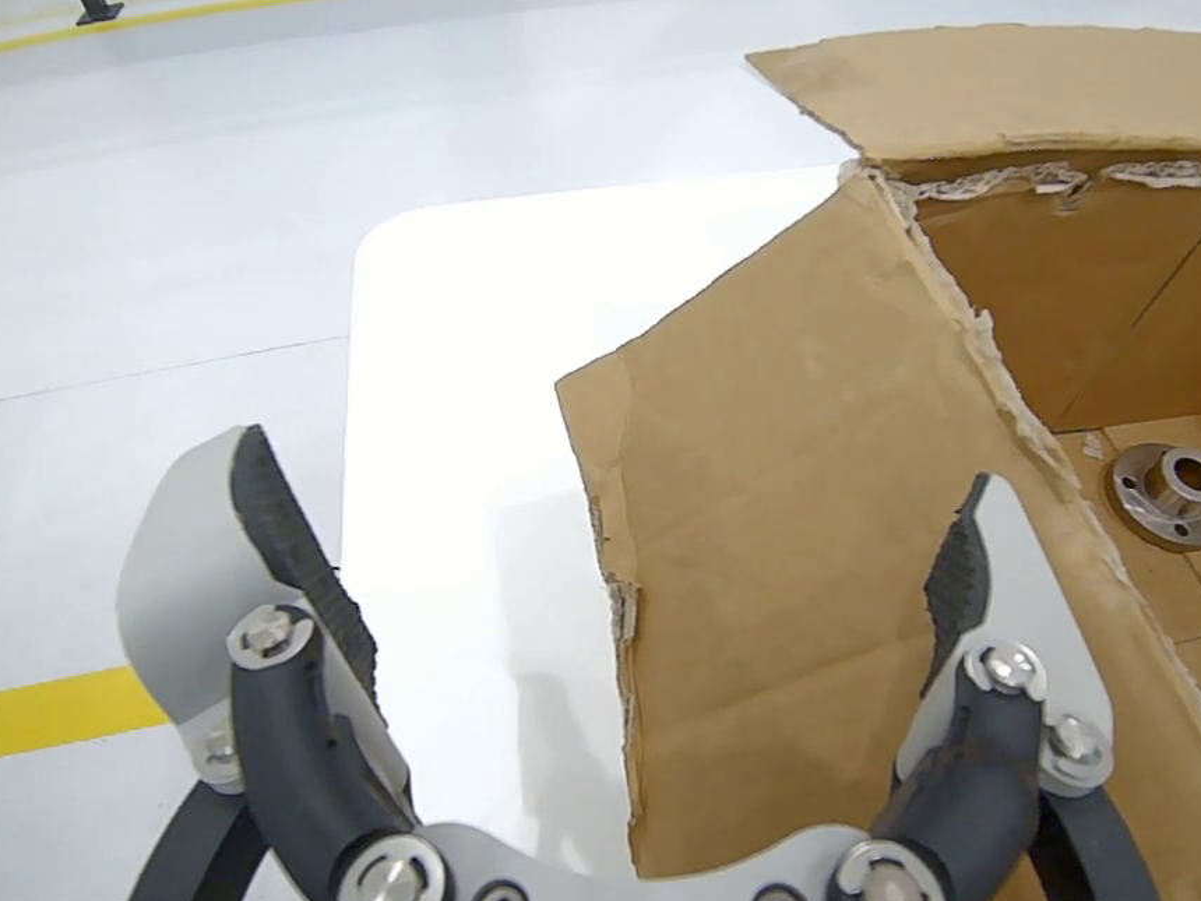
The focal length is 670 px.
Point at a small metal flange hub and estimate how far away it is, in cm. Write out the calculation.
Pixel: (1172, 495)
Opposite edges: (1162, 547), (1178, 448)
Size in the image = sqrt((1178 - 1162)**2 + (547 - 448)**2) = 100 px
Physical size ~ 4.7 cm
Distance = focal length * physical size / size in the image = 670 * 4.7 / 100 = 31.5 cm
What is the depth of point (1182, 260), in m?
0.246
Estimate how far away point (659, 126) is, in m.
1.693
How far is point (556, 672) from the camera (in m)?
0.264
